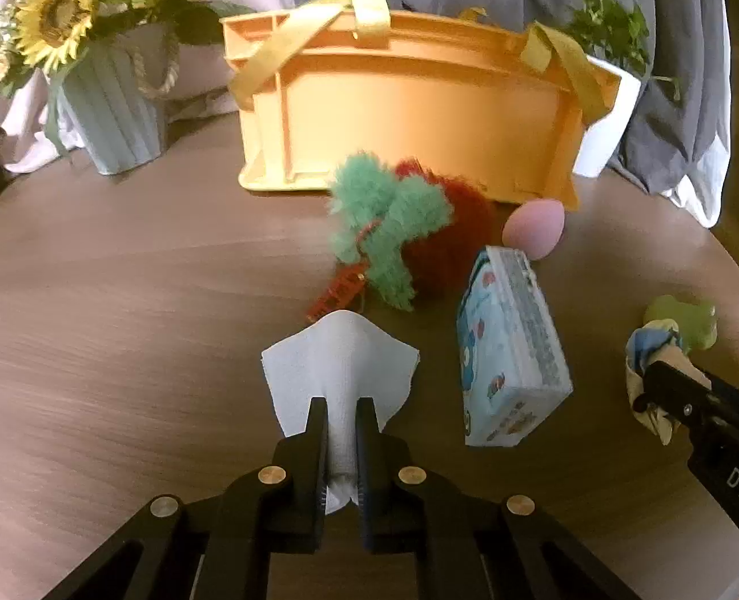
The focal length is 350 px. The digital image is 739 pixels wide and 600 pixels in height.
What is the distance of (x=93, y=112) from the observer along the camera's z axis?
0.235 meters

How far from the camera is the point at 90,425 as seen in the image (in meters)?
0.122

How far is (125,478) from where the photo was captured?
0.358 feet

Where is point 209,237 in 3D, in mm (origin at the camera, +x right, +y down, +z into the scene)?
(-109, -45, 222)

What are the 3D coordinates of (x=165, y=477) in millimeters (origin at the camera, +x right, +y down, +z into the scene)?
(-83, 73, 114)

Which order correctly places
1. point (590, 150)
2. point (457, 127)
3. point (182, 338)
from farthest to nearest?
point (590, 150)
point (457, 127)
point (182, 338)

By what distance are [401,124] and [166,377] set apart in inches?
8.52

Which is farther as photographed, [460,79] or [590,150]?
[590,150]

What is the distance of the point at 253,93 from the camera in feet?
0.650

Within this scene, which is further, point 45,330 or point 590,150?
point 590,150

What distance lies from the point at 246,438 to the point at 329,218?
16.0 cm

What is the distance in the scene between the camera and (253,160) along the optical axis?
243 mm

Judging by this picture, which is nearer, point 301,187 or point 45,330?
point 45,330

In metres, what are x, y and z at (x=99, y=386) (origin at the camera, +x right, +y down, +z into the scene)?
(-0.139, 0.043, 0.137)

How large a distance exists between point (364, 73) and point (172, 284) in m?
0.181

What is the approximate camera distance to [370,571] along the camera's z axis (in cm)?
10.0

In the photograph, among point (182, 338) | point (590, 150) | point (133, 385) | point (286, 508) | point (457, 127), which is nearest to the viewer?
point (286, 508)

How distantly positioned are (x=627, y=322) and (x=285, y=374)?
22.3 centimetres

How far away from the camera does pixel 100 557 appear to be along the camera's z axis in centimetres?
3.7

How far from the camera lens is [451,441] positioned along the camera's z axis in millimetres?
138

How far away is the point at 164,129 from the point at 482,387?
1.359ft

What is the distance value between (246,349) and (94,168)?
0.389m

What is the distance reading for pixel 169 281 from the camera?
0.627ft
